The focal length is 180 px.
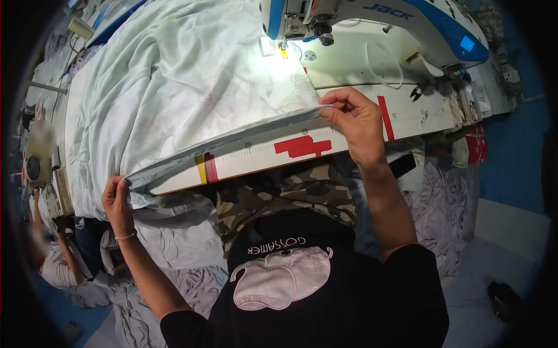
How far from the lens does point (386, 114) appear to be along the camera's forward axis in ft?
1.001

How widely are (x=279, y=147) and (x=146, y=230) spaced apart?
72.8 cm

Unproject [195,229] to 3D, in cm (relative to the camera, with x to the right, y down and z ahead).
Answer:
(-34.3, 22.5, 61.2)

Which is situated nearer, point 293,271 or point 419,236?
point 293,271

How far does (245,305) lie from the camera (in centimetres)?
18.0

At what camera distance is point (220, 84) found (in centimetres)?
26.6

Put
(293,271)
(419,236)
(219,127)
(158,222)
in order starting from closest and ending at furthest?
1. (293,271)
2. (219,127)
3. (158,222)
4. (419,236)

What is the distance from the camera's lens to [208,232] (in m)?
0.615

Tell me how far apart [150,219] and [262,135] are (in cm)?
32.4

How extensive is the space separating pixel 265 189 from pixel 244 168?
23.4 cm

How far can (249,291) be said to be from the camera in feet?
0.653

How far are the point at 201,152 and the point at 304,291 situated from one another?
0.806 feet

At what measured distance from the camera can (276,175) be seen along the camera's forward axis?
0.537 metres

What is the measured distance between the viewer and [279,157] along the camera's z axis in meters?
0.301

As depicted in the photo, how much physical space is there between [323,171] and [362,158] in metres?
0.204

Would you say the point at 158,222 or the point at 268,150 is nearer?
the point at 268,150

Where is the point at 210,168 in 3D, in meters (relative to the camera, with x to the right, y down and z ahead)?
(-0.129, -0.007, 0.297)

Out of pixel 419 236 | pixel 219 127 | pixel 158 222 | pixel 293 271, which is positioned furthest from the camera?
pixel 419 236

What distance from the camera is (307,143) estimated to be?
11.90 inches

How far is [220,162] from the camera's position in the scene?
0.298 metres

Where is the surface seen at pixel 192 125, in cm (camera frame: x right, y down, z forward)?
(-15.7, -8.0, 27.1)

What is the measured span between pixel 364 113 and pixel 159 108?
0.362 m
